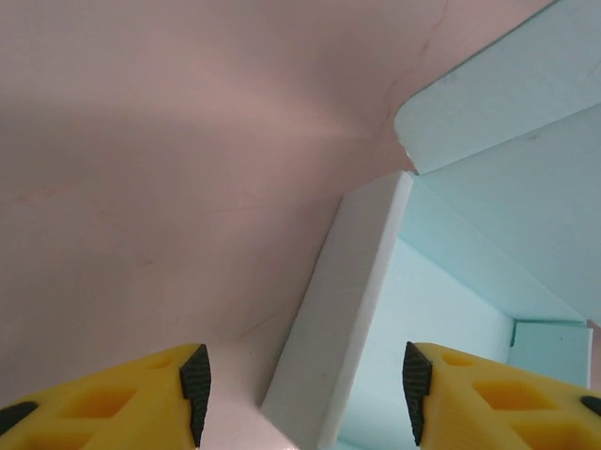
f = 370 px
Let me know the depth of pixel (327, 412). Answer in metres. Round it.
0.11 m.
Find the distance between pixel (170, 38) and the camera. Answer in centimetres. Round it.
14 cm.
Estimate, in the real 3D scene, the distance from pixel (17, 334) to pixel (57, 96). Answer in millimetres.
76 mm.
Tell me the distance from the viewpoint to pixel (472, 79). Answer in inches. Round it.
4 in.
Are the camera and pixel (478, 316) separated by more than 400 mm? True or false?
False.
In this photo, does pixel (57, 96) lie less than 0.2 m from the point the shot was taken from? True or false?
True.
